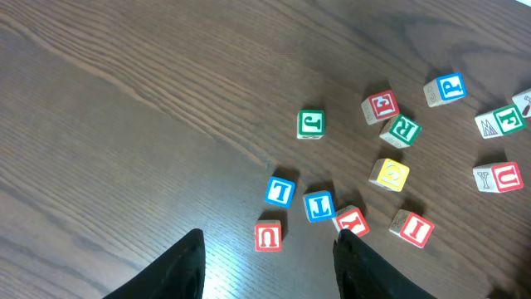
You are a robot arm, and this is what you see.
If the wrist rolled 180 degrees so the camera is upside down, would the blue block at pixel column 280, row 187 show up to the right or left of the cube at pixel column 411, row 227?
Right

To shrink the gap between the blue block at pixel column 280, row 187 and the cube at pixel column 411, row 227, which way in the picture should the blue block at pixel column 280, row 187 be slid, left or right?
Right

